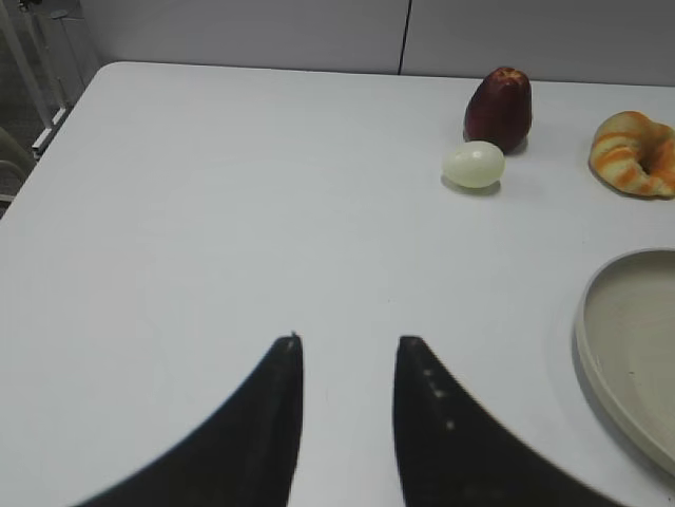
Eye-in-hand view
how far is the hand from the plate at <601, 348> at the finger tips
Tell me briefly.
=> I'd put it at 12 in.
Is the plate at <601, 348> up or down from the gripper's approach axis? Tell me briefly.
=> Go down.
